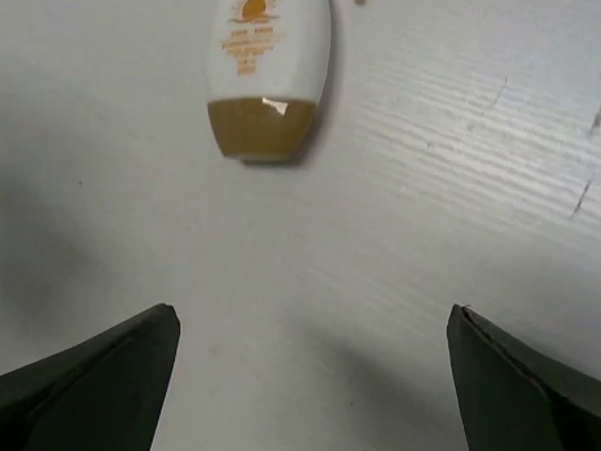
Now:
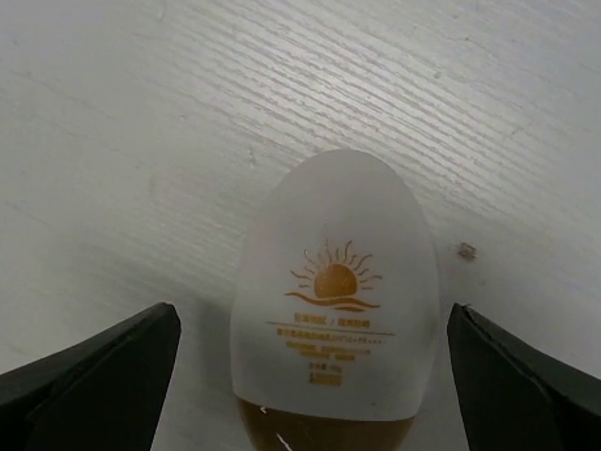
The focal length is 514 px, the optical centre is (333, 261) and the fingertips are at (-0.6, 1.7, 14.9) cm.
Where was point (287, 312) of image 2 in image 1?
[227, 32]
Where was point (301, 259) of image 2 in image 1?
out of view
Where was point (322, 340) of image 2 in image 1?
[245, 44]
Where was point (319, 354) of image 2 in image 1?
[243, 54]
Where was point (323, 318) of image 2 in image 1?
[246, 30]
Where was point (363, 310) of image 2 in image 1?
[269, 20]
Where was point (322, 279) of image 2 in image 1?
[246, 7]
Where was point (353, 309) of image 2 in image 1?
[263, 21]
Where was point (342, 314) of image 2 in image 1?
[257, 25]
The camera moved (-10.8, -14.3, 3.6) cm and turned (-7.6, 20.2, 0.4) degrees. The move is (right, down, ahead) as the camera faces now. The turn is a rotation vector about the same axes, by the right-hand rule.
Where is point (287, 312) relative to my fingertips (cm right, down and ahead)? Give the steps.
Match in image 1: (227, 32)
Lens distortion: small
Corrected for the turn = (227, 32) rotated by (7.6, -20.2, -0.4) degrees = (-8, -101)
Parallax in y = -101 - 312 = -413 px
Pixels from centre = -101 - 261 = -362 px
Depth = (focal length × move down - pixels from centre × move ahead) / parallax = (514 × (-14.3) - (-362) × 3.6) / (-413) = (-7350.2 - (-1303.2)) / (-413) = -6047 / (-413) = 14.6 cm
Right of the camera = (x - centre x) × depth / focal length = (287 - 333) × 14.6 / 514 = -1.3 cm
Down from the camera = (y - centre y) × depth / focal length = (312 - 261) × 14.6 / 514 = 1.4 cm
From the fingertips = (right, down, depth) - fingertips = (-1.3, 1.4, 14.6) - (-0.6, 1.7, 14.9) = (-0.7, -0.3, -0.3) cm
Between the fingers? yes
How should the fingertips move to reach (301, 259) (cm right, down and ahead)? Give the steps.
Match in image 1: out of view, so can't triangulate
Depth by eye ≈ 14.7 cm
Right of the camera = (x - centre x) × depth / focal length = (301 - 333) × 14.7 / 514 = -0.9 cm
Down from the camera = (y - centre y) × depth / focal length = (259 - 261) × 14.7 / 514 = -0.1 cm
From the fingertips = (right, down, depth) - fingertips = (-0.9, -0.1, 14.7) - (-0.6, 1.7, 14.9) = (-0.3, -1.8, -0.2) cm
Between the fingers? maybe
